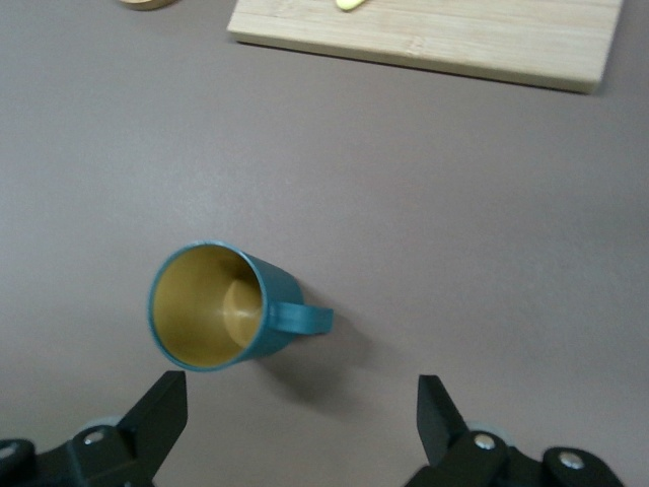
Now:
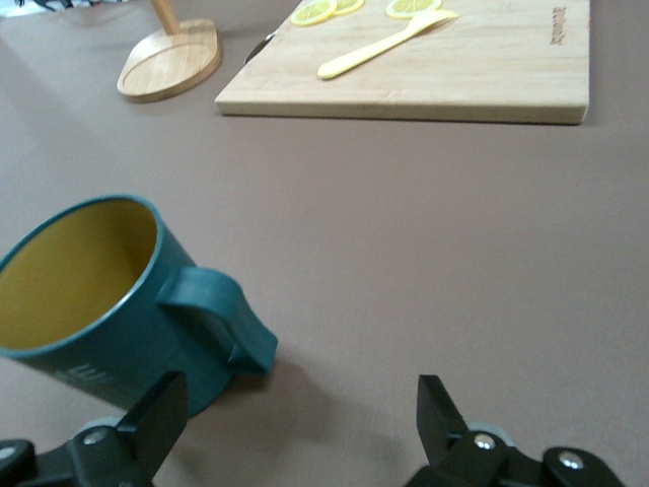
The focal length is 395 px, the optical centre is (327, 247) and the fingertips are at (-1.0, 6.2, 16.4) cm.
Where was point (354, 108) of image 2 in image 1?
[376, 55]
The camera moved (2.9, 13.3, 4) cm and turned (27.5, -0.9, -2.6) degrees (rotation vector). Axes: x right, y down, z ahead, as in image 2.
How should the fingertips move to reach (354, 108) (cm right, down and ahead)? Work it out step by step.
Same point in image 1: (376, 55)
Lens distortion: small
Corrected for the turn = (376, 55) rotated by (-27.5, 0.9, 2.6) degrees = (381, 260)
Disparity in y = 260 − 108 = 152 px
Pixels from centre = 260 − 247 = 13 px
Depth = (focal length × move down − pixels from centre × move ahead) / disparity = (395 × 13.3 − 13 × 4) / 152 = (5253.5 − 52) / 152 = 5201.5 / 152 = 34.2 cm
Right of the camera ≈ 2.3 cm
Down from the camera ≈ -12.2 cm
From the fingertips = (right, down, depth) − fingertips = (2.3, -12.2, 34.2) − (-1.0, 6.2, 16.4) = (3.3, -18.4, 17.8) cm
If I closed now, would that point be between the fingertips? no
